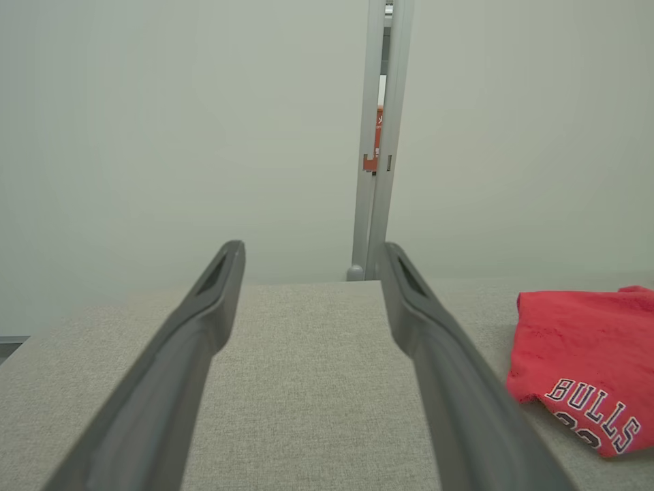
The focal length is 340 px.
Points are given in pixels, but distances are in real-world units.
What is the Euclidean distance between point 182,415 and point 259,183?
Close to 25.7 in.
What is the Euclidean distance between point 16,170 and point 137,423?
Close to 32.2 in.
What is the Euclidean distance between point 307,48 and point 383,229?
Close to 16.0 in.
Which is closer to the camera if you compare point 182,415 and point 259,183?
It's point 182,415.
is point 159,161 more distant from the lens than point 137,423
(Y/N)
Y
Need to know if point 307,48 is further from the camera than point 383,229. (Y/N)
N
